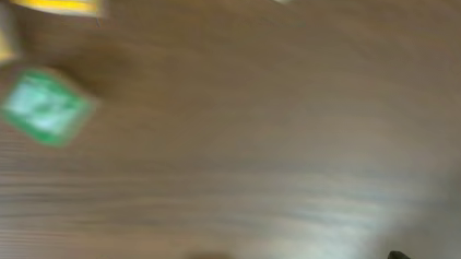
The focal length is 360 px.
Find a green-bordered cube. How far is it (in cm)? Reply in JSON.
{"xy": [47, 108], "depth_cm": 18.3}
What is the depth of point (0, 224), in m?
0.223
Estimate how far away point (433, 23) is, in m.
0.243
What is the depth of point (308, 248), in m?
0.272
